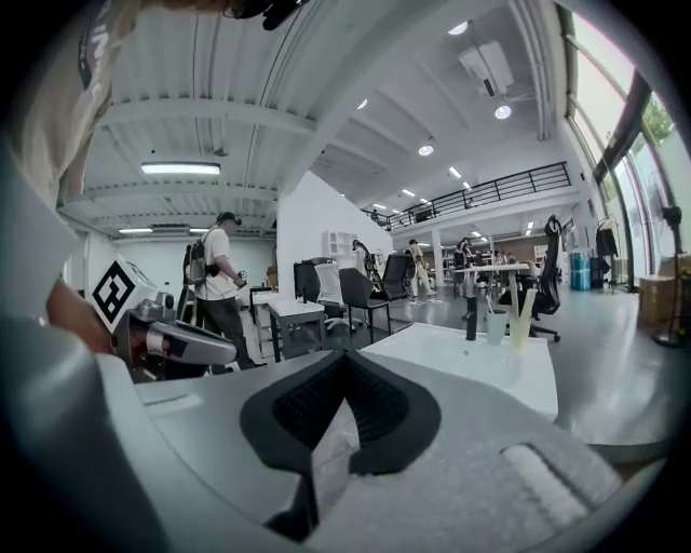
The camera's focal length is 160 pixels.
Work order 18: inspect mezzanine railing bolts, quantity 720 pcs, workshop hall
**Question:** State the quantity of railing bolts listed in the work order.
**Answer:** 720 pcs

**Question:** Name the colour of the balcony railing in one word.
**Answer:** Black

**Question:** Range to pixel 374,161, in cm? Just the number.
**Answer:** 585

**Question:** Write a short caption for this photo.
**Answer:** Gripper's view of a busy workshop

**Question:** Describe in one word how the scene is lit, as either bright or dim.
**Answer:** Bright

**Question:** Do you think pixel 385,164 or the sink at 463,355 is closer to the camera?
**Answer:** sink at 463,355

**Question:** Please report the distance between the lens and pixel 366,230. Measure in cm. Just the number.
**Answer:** 466

